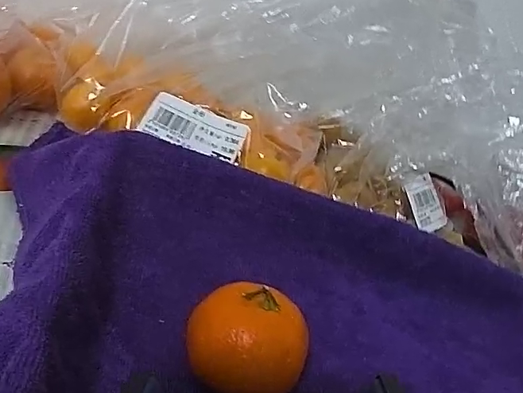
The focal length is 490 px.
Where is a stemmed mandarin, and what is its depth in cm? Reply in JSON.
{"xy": [247, 340], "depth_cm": 15.5}
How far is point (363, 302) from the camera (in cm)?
24.9
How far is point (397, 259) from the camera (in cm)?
25.9
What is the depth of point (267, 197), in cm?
23.1
